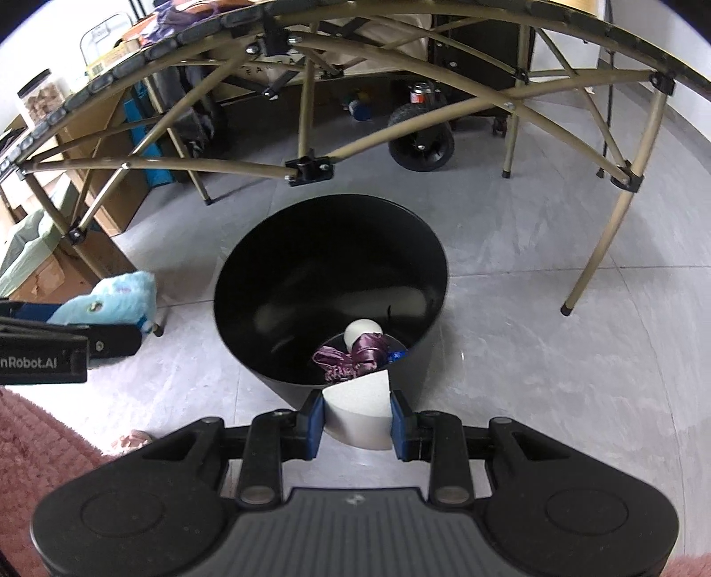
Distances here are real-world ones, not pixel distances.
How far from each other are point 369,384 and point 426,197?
69.0 cm

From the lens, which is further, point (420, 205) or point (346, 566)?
point (420, 205)

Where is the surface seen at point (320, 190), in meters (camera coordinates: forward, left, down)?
(0.790, 0.095, -0.329)

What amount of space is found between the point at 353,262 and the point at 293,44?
0.923 ft

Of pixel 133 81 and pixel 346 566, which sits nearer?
pixel 346 566

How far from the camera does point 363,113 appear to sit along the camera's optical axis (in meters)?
0.962

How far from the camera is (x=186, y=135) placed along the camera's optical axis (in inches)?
26.61

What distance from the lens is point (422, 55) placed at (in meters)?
0.563

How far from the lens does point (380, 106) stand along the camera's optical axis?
3.394 feet

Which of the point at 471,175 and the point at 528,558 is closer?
the point at 528,558

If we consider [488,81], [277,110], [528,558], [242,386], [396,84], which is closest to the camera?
[528,558]

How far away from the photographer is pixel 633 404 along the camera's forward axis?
0.422 metres

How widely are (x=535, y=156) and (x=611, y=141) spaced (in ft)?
1.969

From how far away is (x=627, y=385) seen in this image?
44.3 centimetres

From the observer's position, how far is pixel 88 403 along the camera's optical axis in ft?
1.803

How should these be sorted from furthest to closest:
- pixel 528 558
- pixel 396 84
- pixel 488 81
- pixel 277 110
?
1. pixel 277 110
2. pixel 396 84
3. pixel 488 81
4. pixel 528 558

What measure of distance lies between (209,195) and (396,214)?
757mm

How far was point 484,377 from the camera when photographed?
499mm

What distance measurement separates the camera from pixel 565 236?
2.067 ft

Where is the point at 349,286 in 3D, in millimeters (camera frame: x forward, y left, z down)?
(476, 12, -48)

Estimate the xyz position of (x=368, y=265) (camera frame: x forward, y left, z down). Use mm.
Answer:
(425, -14, -71)

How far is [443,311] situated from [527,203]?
393mm

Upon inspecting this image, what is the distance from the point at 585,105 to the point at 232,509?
1757 millimetres
